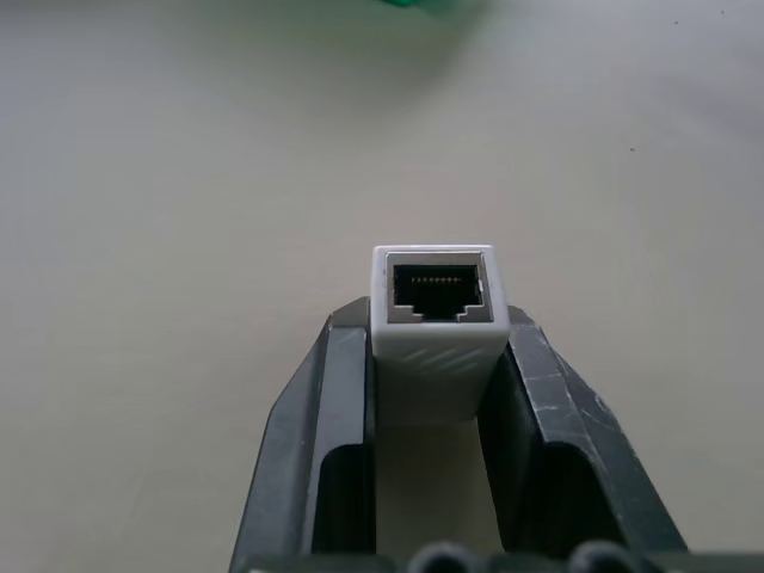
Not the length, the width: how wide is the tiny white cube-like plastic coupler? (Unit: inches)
0.8 in

